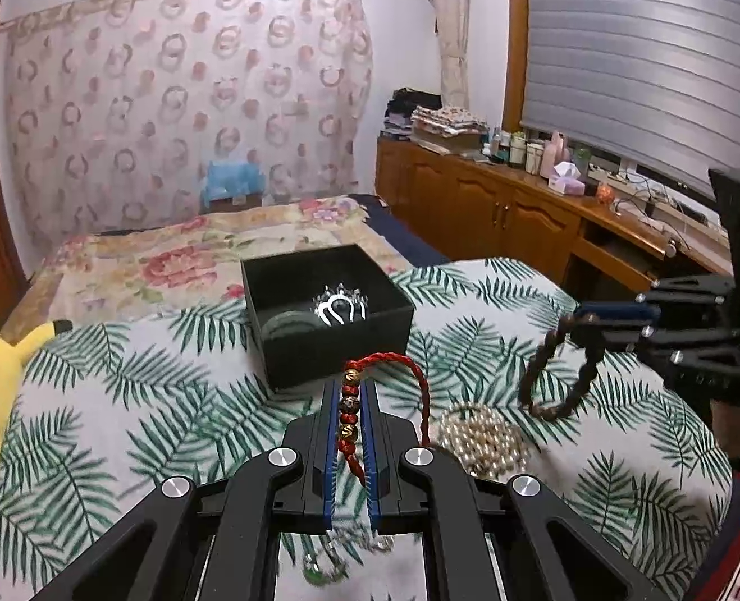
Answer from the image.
**From where the camera stands, is the spot at pixel (125, 156) or the spot at pixel (333, 118) closer?**
The spot at pixel (125, 156)

**Out of the spot at pixel (621, 162) and the spot at pixel (384, 585), which one is the farther away?**
The spot at pixel (621, 162)

**does the camera sit more than 300 centimetres from the spot at pixel (192, 152)**
Nope

**From the camera's point of view, is the spot at pixel (76, 477) more than 6.6 centimetres away?**
Yep

**Work out how far the spot at pixel (516, 414) is from the camera's viewpoint.**
27 centimetres

**Find the real distance, not the image one, between the spot at pixel (333, 118) and the spot at pixel (192, 152).**
89 centimetres

**Distance of the spot at pixel (621, 162) relative to the spot at pixel (125, 156)?**
261 centimetres

